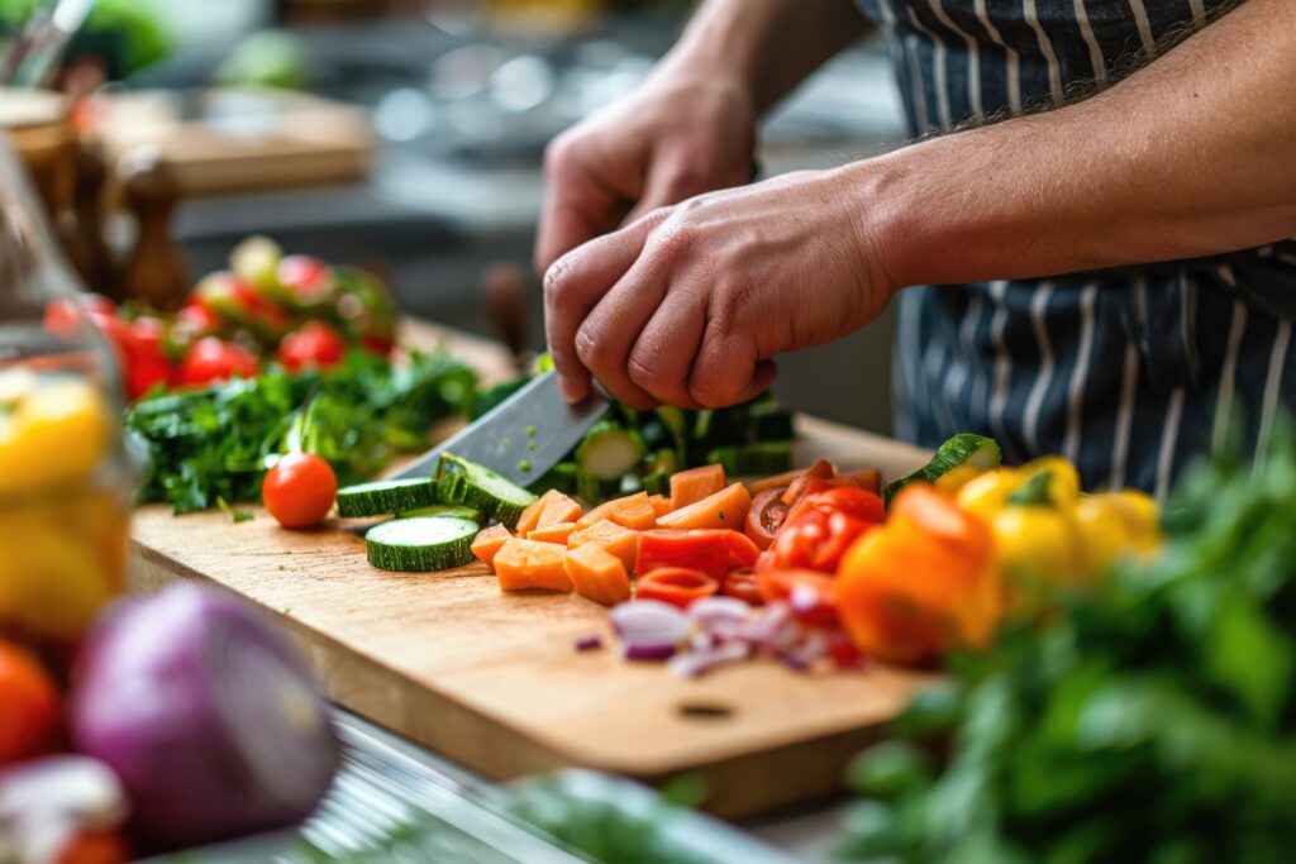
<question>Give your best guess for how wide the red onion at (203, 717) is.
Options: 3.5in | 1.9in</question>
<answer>3.5in</answer>
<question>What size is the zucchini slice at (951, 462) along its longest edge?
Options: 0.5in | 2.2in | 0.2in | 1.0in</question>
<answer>2.2in</answer>
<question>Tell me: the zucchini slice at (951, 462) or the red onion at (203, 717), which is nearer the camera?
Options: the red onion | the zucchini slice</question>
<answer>the red onion</answer>
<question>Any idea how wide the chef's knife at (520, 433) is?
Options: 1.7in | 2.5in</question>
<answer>1.7in</answer>
